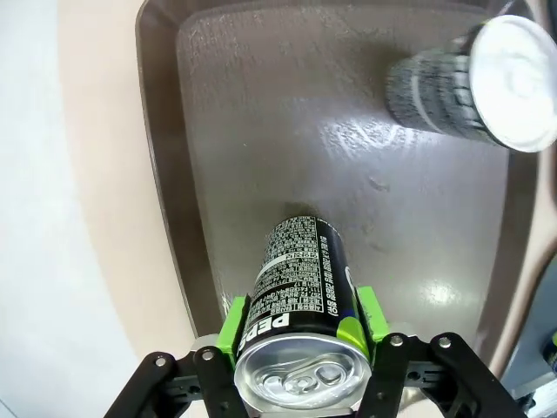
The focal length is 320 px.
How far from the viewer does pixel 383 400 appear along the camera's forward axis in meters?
0.075

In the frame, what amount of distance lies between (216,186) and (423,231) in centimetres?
16.0

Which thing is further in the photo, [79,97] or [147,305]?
[147,305]

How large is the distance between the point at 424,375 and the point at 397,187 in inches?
5.91

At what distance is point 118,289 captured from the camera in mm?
259

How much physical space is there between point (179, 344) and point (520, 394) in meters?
0.474

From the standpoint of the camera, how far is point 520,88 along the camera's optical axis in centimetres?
8.3

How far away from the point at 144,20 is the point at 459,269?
0.306 meters

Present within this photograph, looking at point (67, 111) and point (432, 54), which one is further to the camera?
point (67, 111)

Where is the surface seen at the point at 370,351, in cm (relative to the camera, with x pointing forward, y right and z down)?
(10.3, 3.3, 5.0)

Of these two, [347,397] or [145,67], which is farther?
[145,67]

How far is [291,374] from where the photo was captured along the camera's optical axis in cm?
10.0

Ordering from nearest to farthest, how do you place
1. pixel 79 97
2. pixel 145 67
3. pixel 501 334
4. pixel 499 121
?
1. pixel 499 121
2. pixel 145 67
3. pixel 79 97
4. pixel 501 334

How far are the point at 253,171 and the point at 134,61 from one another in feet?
0.396

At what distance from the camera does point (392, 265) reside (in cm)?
23.8

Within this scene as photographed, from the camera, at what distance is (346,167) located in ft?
0.700

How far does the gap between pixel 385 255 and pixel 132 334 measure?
0.821 ft

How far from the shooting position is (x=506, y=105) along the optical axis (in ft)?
0.281

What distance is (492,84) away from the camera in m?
0.084

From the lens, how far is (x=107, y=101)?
0.665ft

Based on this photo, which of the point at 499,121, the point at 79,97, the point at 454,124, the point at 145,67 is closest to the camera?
the point at 499,121

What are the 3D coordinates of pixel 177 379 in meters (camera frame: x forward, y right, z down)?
(0.094, -0.034, 0.057)

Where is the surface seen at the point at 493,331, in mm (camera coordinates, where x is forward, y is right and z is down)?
(249, 216, 118)
